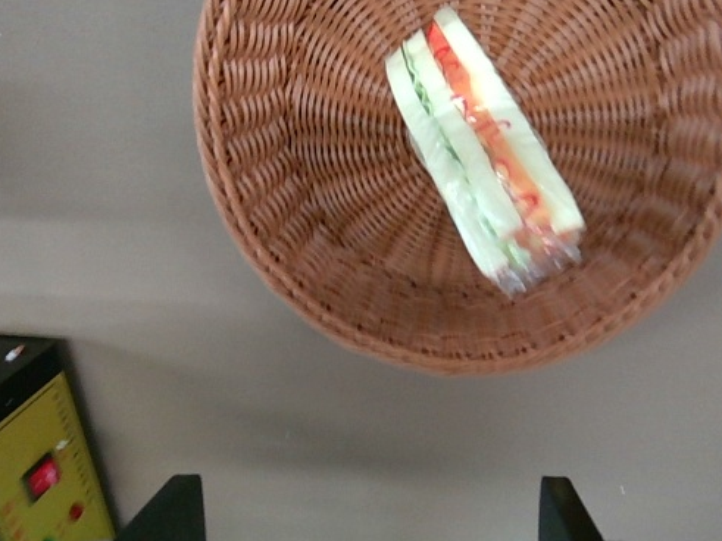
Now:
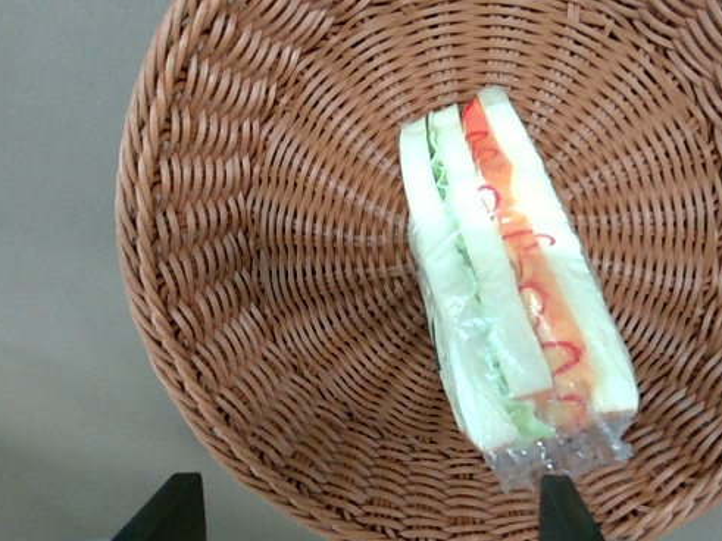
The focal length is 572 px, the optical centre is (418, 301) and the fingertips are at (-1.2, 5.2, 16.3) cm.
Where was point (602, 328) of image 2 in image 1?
[549, 179]
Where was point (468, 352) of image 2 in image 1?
[467, 218]
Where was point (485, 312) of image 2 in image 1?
[472, 189]
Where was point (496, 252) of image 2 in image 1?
[472, 143]
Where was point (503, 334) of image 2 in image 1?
[487, 197]
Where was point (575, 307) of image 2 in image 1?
[529, 169]
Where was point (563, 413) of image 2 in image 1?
[534, 241]
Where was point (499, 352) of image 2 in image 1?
[485, 214]
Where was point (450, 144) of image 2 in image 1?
[424, 66]
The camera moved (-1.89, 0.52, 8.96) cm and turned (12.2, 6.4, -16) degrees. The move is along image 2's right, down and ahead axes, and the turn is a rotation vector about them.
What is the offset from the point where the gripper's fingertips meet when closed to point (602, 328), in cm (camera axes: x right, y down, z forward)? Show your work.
Match in image 1: (549, 179)
Lens distortion: small
With the camera's turn undone = (549, 179) rotated by (-12.2, -6.4, 16) degrees = (493, 333)
Disparity in x = 493 - 602 = -109 px
Pixels from centre = 493 - 418 = 75 px
Depth = (focal length × move right - pixels from centre × move ahead) / disparity = (572 × (-1.89) - 75 × 8.96) / (-109) = (-1081.08 - 672) / (-109) = -1753.08 / (-109) = 16.1 cm
Right of the camera = (x - centre x) × depth / focal length = (602 - 418) × 16.1 / 572 = 5.2 cm
Down from the camera = (y - centre y) × depth / focal length = (328 - 301) × 16.1 / 572 = 0.8 cm
Offset = (right, down, depth) - fingertips = (5.2, 0.8, 16.1) - (-1.2, 5.2, 16.3) = (6.4, -4.4, -0.2) cm
Between the fingers? no
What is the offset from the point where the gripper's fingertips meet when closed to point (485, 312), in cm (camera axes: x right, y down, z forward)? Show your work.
Match in image 1: (472, 189)
Lens distortion: small
With the camera's turn undone = (472, 189) rotated by (-12.2, -6.4, 16) degrees = (420, 321)
Disparity in x = 420 - 485 = -65 px
Pixels from centre = 420 - 418 = 2 px
Depth = (focal length × move right - pixels from centre × move ahead) / disparity = (572 × (-1.89) - 2 × 8.96) / (-65) = (-1081.08 - 17.92) / (-65) = -1099 / (-65) = 16.9 cm
Right of the camera = (x - centre x) × depth / focal length = (485 - 418) × 16.9 / 572 = 2.0 cm
Down from the camera = (y - centre y) × depth / focal length = (312 - 301) × 16.9 / 572 = 0.3 cm
Offset = (right, down, depth) - fingertips = (2.0, 0.3, 16.9) - (-1.2, 5.2, 16.3) = (3.2, -4.9, 0.6) cm
Between the fingers? no
